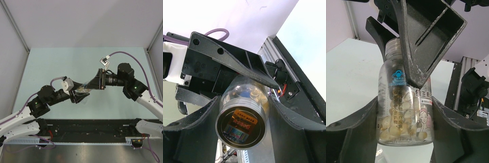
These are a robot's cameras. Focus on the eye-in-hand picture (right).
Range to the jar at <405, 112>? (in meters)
0.104m
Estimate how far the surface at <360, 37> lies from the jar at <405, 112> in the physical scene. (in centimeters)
94.8cm
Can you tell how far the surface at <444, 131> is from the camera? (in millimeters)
76mm
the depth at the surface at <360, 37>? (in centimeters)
92.8cm
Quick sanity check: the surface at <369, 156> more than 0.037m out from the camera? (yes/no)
yes
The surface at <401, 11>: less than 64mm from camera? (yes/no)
no
